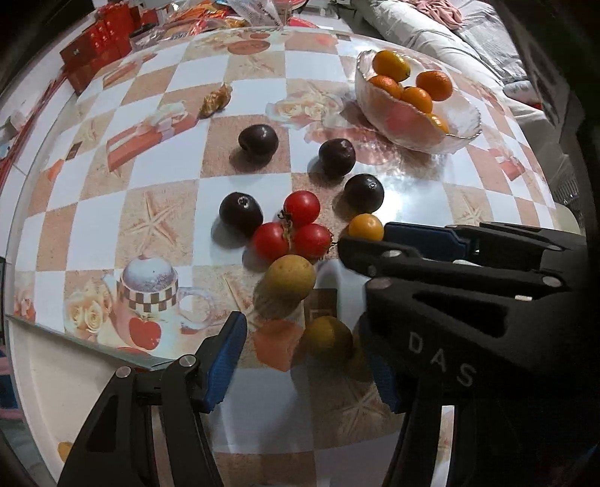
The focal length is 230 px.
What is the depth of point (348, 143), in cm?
14.4
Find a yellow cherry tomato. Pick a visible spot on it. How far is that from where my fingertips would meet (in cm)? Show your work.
Where the fingertips would meet: at (302, 316), depth ≈ 13.1 cm
Yellow cherry tomato: at (366, 227), depth ≈ 13.4 cm
Forward = object depth - fingertip depth = 13.4 - 13.1 = 0.3 cm
Right of the fingertips ≈ 3.8 cm
Down from the fingertips ≈ -5.2 cm
Distance = √(forward² + right² + down²) = √(0.3² + 3.8² + (-5.2)²) = 6.4 cm
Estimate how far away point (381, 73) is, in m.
0.16
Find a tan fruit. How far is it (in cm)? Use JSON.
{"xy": [328, 339], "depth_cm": 11.1}
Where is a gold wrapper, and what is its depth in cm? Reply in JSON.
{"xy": [216, 99], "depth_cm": 15.7}
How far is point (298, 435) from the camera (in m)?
0.11
